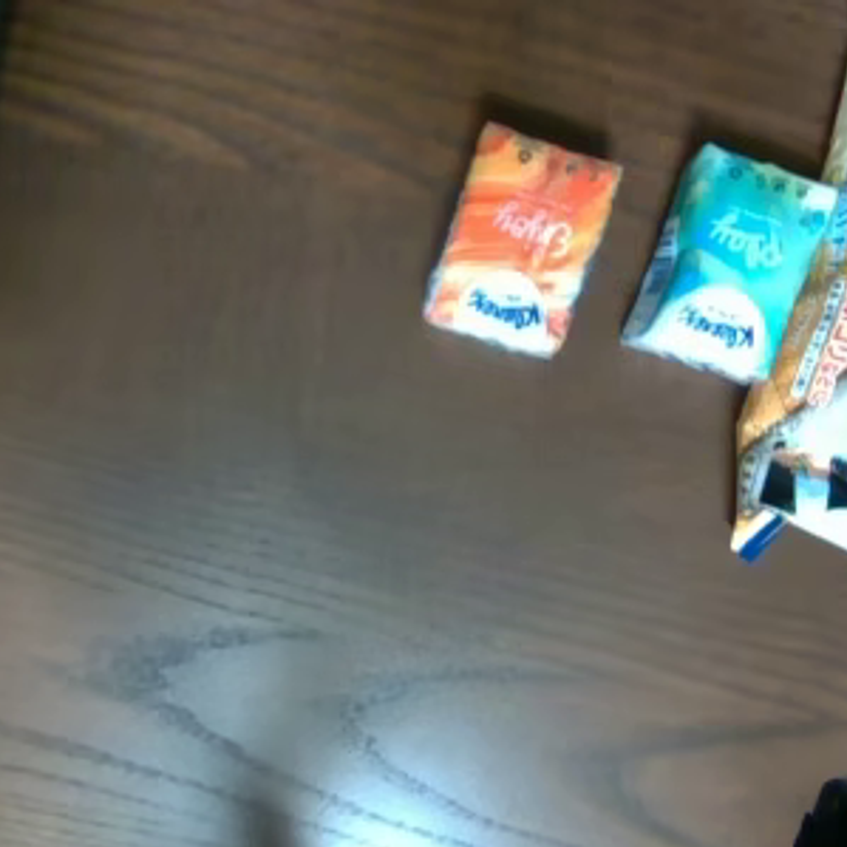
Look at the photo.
Any idea how wide the teal packet at x=752, y=213 is?
(a) 3 cm (b) 5 cm
Answer: b
how long is the teal packet at x=752, y=213 actually, not in the image
(a) 5 cm (b) 3 cm (c) 7 cm
Answer: c
